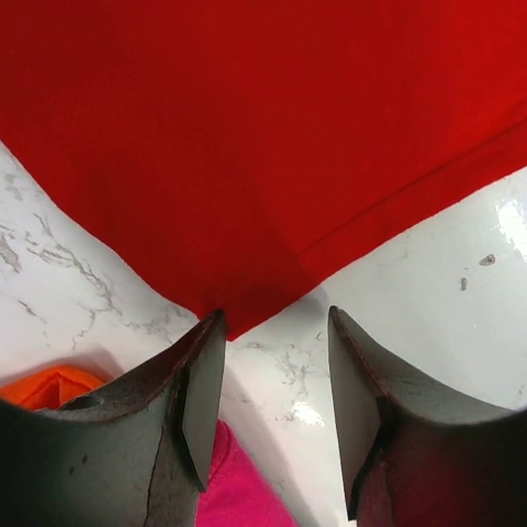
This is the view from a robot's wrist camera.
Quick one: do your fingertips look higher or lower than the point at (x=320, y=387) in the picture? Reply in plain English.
In the picture, the fingertips appear higher than the point at (x=320, y=387).
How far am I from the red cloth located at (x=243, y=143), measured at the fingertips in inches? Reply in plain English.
About 2.4 in.
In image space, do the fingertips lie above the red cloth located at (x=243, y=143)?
No.
